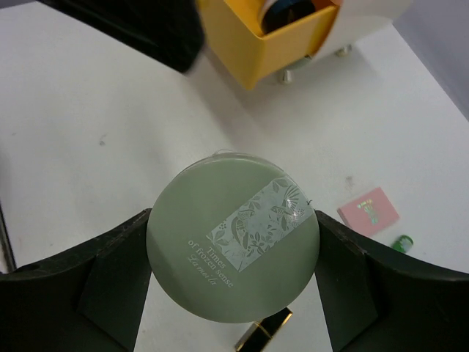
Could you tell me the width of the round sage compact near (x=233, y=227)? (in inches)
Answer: about 2.8in
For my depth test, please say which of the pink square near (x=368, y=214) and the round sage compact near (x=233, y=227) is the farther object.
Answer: the pink square
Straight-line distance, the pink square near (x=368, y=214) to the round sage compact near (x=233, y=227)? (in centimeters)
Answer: about 34.0cm
